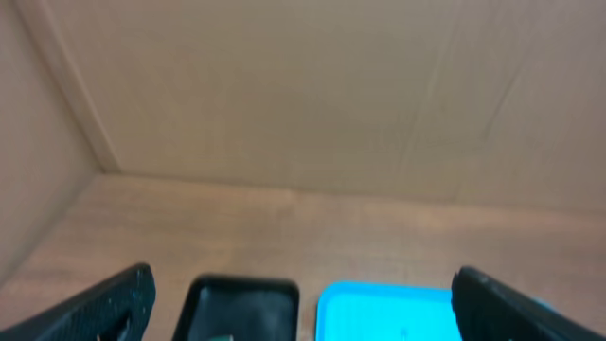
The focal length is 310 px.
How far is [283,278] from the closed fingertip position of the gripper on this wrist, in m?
0.52

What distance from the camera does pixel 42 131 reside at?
2.012ft

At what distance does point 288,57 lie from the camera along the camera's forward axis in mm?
533

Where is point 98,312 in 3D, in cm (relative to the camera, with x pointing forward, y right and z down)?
(6.9, -4.7, 3.2)

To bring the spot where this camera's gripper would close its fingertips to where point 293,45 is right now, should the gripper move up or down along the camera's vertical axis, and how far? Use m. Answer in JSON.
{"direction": "up", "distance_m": 0.246}

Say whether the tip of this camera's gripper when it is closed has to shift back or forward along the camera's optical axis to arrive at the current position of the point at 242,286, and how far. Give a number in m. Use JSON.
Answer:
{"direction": "forward", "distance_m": 0.449}

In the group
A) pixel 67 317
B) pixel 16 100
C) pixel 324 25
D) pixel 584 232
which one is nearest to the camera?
pixel 67 317

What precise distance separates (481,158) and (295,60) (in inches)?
16.76

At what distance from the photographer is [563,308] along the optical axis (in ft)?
1.80

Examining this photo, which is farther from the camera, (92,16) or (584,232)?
(584,232)

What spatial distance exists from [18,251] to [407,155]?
0.80 m

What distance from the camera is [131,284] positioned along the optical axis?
8.2 centimetres

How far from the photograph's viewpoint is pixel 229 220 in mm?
678

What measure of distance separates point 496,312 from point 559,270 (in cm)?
72.1

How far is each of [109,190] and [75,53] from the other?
316mm

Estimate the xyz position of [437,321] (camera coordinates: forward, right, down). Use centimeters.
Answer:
(52.5, 23.0, 25.8)

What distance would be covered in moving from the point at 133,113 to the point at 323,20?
43.8 centimetres

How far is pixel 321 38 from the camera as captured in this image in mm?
507

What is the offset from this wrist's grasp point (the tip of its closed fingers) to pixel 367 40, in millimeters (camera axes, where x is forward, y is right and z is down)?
(406, 105, -248)

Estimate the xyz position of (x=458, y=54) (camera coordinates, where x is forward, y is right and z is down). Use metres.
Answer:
(0.501, 0.253, -0.192)

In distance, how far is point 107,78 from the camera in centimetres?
59.8

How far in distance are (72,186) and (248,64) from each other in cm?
52.0

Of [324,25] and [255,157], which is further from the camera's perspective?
[255,157]

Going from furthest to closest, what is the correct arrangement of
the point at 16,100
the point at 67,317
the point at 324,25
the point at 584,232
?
1. the point at 584,232
2. the point at 16,100
3. the point at 324,25
4. the point at 67,317

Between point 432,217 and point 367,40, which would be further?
point 432,217

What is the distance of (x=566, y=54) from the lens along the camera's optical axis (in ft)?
1.59

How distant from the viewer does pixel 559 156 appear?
60.8cm
